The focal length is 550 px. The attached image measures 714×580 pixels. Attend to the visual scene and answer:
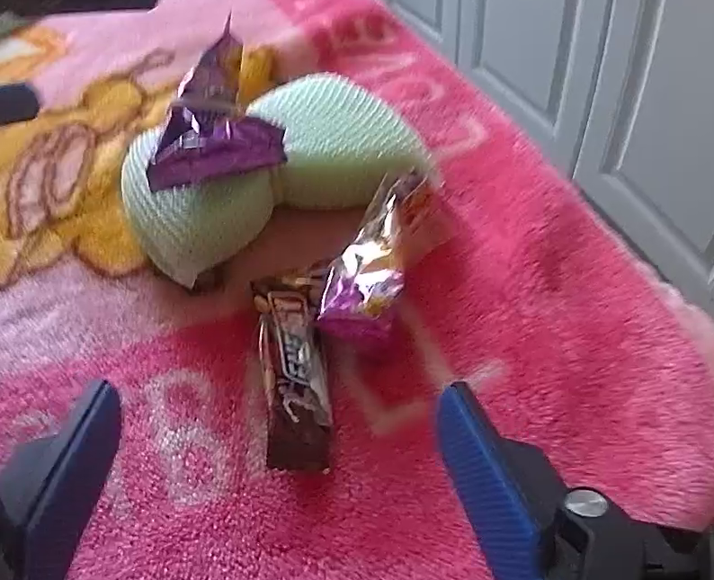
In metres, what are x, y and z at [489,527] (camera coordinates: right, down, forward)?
(0.025, 0.044, 0.093)

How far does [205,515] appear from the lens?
0.514ft

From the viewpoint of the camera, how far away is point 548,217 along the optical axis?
228mm

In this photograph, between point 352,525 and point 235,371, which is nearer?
point 352,525

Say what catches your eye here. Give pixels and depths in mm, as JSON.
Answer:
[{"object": "small wrapper", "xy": [374, 254], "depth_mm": 194}, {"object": "bar wrapper", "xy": [296, 380], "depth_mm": 177}, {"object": "sponge", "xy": [330, 164], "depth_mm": 218}, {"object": "purple wrapper", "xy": [209, 129], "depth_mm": 196}]

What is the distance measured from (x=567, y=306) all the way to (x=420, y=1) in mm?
1200

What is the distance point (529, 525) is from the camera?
0.08m

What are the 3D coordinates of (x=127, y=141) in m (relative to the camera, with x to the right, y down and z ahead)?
(-0.124, -0.080, 0.274)

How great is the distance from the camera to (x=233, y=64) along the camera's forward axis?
21.8 centimetres

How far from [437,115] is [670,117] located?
1.932ft

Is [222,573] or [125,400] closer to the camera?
[222,573]

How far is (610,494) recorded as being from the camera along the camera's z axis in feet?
0.51

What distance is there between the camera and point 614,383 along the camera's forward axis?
0.18 meters

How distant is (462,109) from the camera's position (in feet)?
0.95

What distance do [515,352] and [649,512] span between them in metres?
0.07

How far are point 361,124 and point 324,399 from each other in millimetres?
121

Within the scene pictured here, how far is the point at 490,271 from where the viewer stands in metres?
0.21

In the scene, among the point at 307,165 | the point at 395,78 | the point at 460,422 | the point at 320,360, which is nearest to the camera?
the point at 460,422
